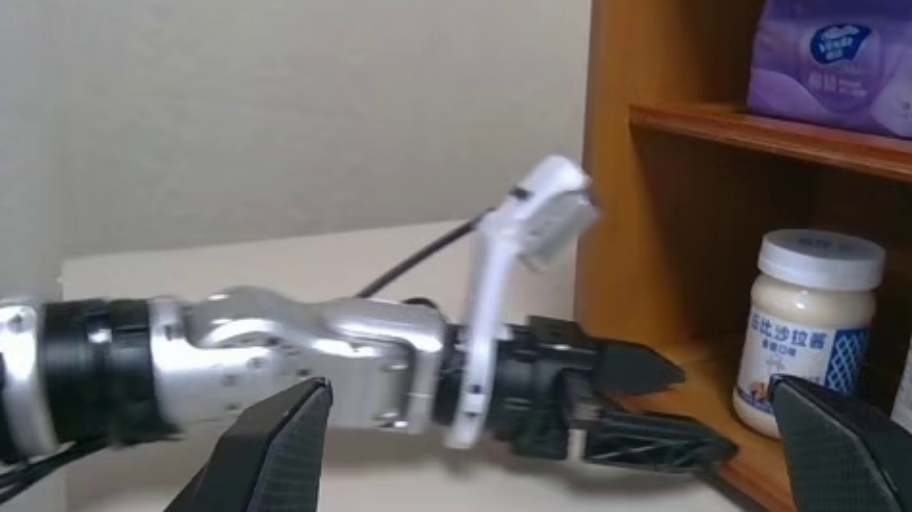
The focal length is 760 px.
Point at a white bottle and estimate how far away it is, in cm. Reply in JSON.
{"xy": [814, 303], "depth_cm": 29.7}
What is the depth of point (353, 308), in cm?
29.8
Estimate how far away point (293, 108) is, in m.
0.786
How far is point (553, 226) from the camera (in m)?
0.315
